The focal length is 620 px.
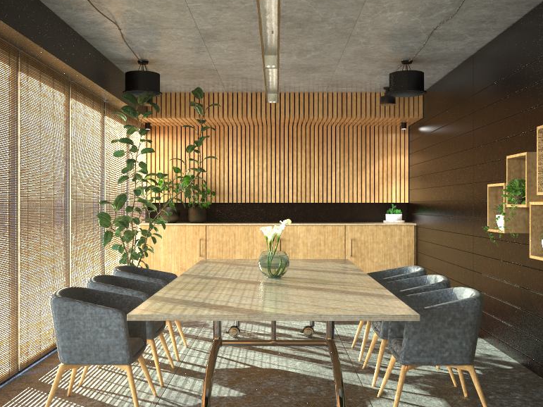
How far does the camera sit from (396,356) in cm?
482

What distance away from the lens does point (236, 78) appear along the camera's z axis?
9.35 meters

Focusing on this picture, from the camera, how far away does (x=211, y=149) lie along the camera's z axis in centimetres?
1184

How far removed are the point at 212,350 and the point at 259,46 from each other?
4193 mm

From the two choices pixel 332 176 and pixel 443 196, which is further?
pixel 332 176

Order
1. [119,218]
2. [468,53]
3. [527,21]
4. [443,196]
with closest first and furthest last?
[527,21] < [468,53] < [119,218] < [443,196]

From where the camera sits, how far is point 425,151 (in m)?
10.4

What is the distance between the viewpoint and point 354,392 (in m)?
5.34

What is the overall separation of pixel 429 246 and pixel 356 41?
4.14 m

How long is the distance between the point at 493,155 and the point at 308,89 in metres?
3.94

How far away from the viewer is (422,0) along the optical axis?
5.76 metres

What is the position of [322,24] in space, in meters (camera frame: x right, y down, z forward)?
(0.53, -1.87, 6.53)

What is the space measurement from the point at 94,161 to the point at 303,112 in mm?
3980

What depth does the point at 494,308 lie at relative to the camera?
7036 millimetres

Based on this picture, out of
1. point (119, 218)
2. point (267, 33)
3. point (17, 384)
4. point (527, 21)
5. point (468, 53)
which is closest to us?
point (267, 33)

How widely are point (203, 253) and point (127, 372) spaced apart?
6.32 metres

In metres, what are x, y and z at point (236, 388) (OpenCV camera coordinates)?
(-0.30, 1.62, 5.47)

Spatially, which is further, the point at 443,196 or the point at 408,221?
the point at 408,221

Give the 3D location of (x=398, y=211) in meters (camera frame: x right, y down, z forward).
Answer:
(2.32, 0.15, 11.42)

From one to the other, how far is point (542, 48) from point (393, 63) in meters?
2.73

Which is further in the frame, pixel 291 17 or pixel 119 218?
pixel 119 218

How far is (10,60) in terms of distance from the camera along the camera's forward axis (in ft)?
18.7

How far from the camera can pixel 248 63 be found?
8325mm
